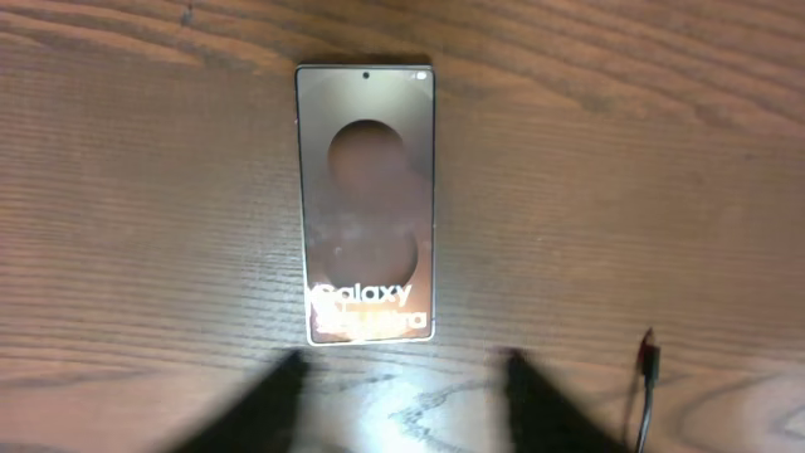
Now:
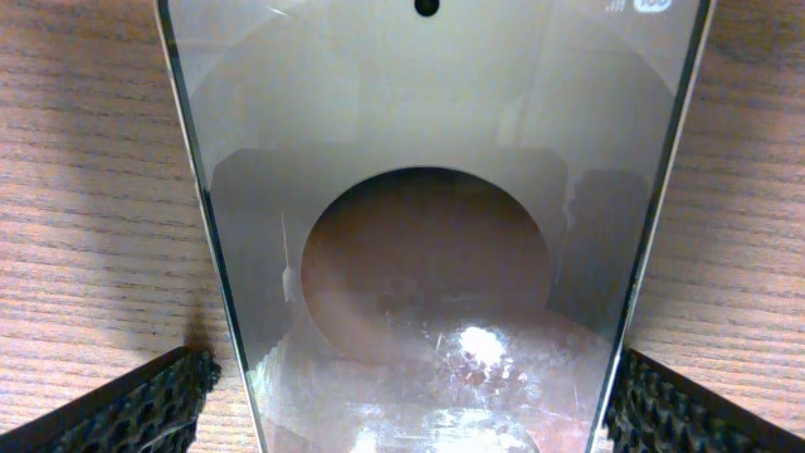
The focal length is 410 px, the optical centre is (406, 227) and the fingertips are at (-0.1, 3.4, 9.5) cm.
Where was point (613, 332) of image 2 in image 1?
[429, 181]
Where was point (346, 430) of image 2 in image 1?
[339, 228]
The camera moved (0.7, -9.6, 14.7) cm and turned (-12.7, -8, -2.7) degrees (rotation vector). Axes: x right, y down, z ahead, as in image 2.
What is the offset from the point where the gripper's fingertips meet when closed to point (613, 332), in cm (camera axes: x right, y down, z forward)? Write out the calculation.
Same point in image 1: (429, 181)
Lens distortion: small
Corrected for the turn = (429, 181) rotated by (12.7, 8, 2.7) degrees = (495, 86)
Parallax in y = 86 − 332 = -246 px
Pixels from centre = 86 − 227 = -141 px
Depth = (focal length × move down − pixels from centre × move ahead) ÷ parallax = (410 × (-9.6) − (-141) × 14.7) ÷ (-246) = (-3936 − (-2072.7)) ÷ (-246) = -1863.3 ÷ (-246) = 7.6 cm
Right of the camera = (x − centre x) × depth ÷ focal length = (613 − 406) × 7.6 ÷ 410 = 3.8 cm
Down from the camera = (y − centre y) × depth ÷ focal length = (332 − 227) × 7.6 ÷ 410 = 1.9 cm
Offset = (right, down, depth) − fingertips = (3.8, 1.9, 7.6) − (-0.1, 3.4, 9.5) = (3.9, -1.5, -1.9) cm
Between the fingers? no
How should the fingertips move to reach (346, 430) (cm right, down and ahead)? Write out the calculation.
Same point in image 1: (339, 228)
Lens distortion: small
Corrected for the turn = (339, 228) rotated by (12.7, 8, 2.7) degrees = (398, 134)
Parallax in y = 134 − 430 = -296 px
Pixels from centre = 134 − 227 = -93 px
Depth = (focal length × move down − pixels from centre × move ahead) ÷ parallax = (410 × (-9.6) − (-93) × 14.7) ÷ (-296) = (-3936 − (-1367.1)) ÷ (-296) = -2568.9 ÷ (-296) = 8.7 cm
Right of the camera = (x − centre x) × depth ÷ focal length = (346 − 406) × 8.7 ÷ 410 = -1.3 cm
Down from the camera = (y − centre y) × depth ÷ focal length = (430 − 227) × 8.7 ÷ 410 = 4.3 cm
Offset = (right, down, depth) − fingertips = (-1.3, 4.3, 8.7) − (-0.1, 3.4, 9.5) = (-1.2, 0.9, -0.8) cm
Between the fingers? yes
